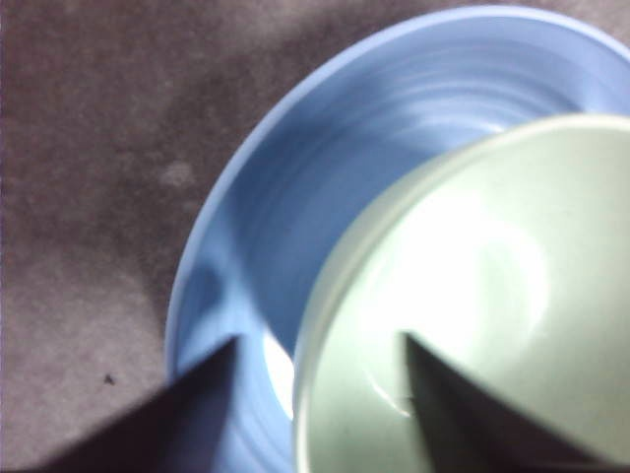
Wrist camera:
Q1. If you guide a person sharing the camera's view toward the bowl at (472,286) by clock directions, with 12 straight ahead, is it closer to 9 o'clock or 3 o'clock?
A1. 3 o'clock.

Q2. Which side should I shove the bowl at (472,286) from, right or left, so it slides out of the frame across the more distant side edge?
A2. Right.

